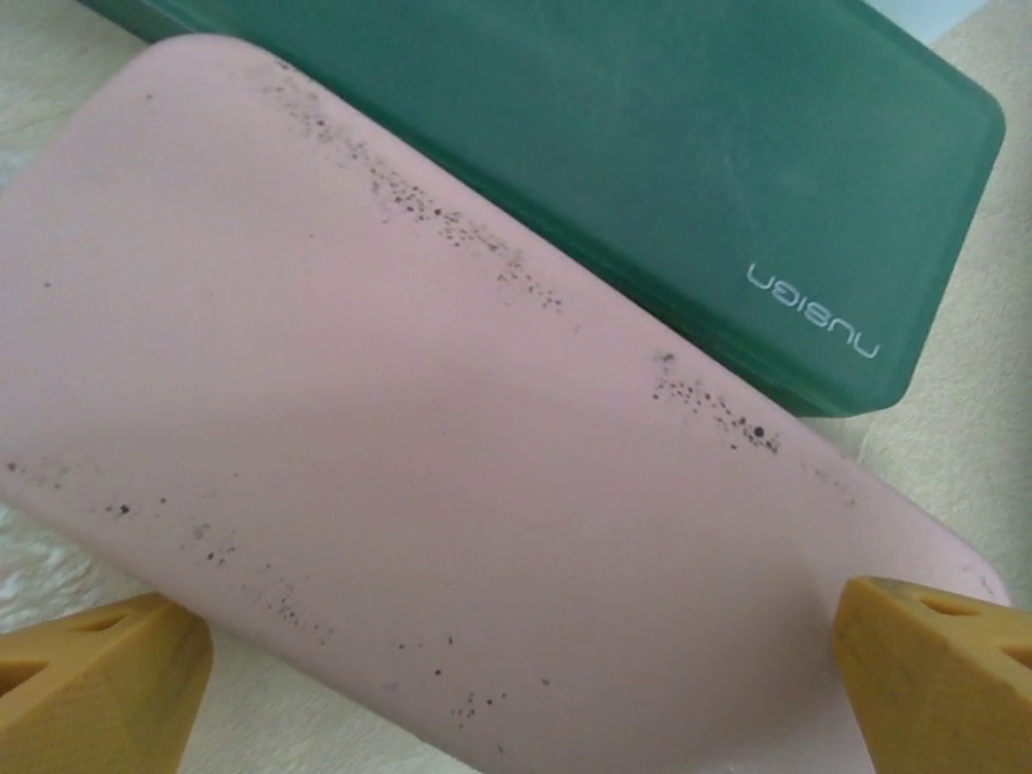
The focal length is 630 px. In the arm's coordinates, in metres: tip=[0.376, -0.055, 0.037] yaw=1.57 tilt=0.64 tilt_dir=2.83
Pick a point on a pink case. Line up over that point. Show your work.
Pink case: pixel (452, 484)
Where the gripper would land: (514, 612)
Offset right in the picture ~ -0.011 m
Offset up in the picture ~ 0.019 m
Picture right, in the arm's axes = (cos(yaw), sin(yaw)) = (cos(1.57), sin(1.57)) = (0.001, 1.000)
Picture up, in the arm's axes = (-sin(yaw), cos(yaw)) = (-1.000, 0.001)
Move = offset right * picture right + offset up * picture up = -0.011 * (0.001, 1.000) + 0.019 * (-1.000, 0.001) = (-0.019, -0.011) m
Goal = tip + move = (0.376, -0.055) + (-0.019, -0.011) = (0.357, -0.066) m
Distance to move = sqrt((-0.019)**2 + (-0.011)**2) = 0.022 m
Already lined up (within 0.02 m)? 0.022 >= 0.02, so no
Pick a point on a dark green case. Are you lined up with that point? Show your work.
Dark green case: pixel (645, 178)
Where the gripper would land: (514, 612)
Offset right in the picture ~ 0.021 m
Offset up in the picture ~ 0.069 m
Picture right, in the arm's axes = (cos(yaw), sin(yaw)) = (cos(1.57), sin(1.57)) = (0.001, 1.000)
Picture up, in the arm's axes = (-sin(yaw), cos(yaw)) = (-1.000, 0.001)
Move = offset right * picture right + offset up * picture up = 0.021 * (0.001, 1.000) + 0.069 * (-1.000, 0.001) = (-0.069, 0.021) m
Goal = tip + move = (0.376, -0.055) + (-0.069, 0.021) = (0.307, -0.034) m
Distance to move = sqrt((-0.069)**2 + 0.021**2) = 0.072 m
Lined up (within 0.02 m)? 0.072 >= 0.02, so no
